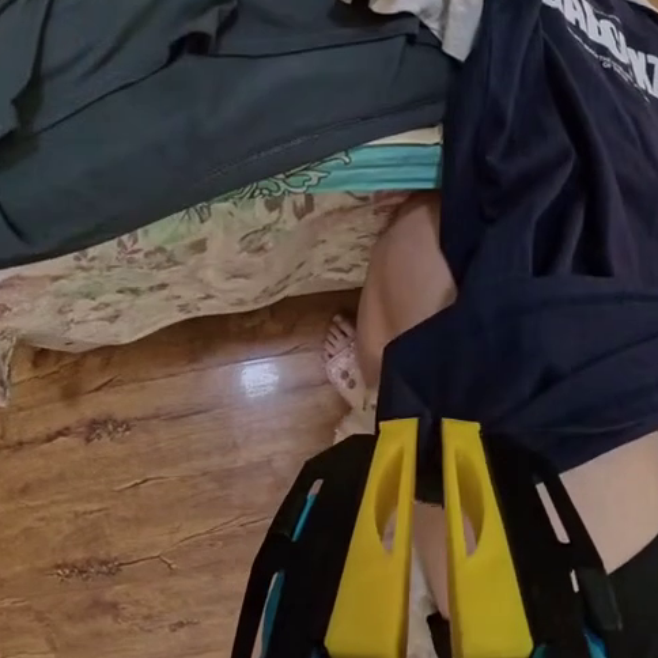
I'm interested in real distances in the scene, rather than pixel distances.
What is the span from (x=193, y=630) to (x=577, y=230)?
100.6 cm

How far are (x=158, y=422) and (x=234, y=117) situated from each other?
2.289 feet

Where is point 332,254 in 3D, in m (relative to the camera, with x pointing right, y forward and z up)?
(0.002, 0.446, 0.084)

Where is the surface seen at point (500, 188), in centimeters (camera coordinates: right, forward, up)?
(10.4, 22.8, 9.7)

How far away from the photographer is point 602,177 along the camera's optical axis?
226mm

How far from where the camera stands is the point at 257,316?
833 mm

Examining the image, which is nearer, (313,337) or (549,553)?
(549,553)

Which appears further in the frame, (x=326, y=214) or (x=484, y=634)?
(x=326, y=214)

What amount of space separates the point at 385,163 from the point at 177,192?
13.1cm

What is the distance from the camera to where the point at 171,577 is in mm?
714

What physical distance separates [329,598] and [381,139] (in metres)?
0.246

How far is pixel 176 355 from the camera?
0.801 metres

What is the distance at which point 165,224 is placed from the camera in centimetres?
27.2

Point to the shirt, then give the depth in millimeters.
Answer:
(593,218), 233 millimeters

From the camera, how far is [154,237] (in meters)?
0.282

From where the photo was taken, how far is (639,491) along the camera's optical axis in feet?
0.531

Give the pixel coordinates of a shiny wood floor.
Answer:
(59, 529)

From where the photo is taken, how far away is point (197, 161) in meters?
0.227

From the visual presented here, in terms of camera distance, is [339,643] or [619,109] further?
[619,109]
